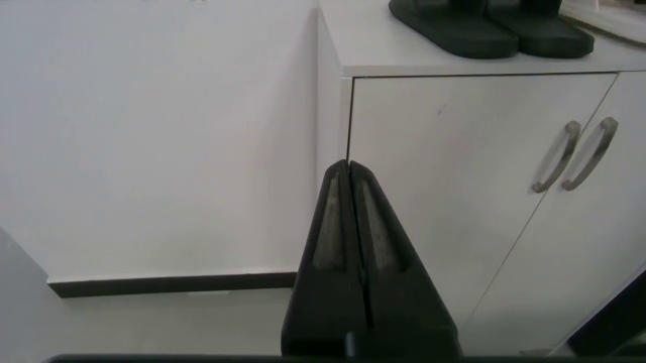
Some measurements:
Compare the surface at <17, 216> with the surface at <95, 279>: which one is closer to the camera? surface at <17, 216>
Any idea how far the surface at <231, 293> is from the surface at <95, 279> (centimetres)? Just the number. 29.6
Depth estimate for the surface at <231, 293>, please. I need it in centimetres. Just the number. 75.0
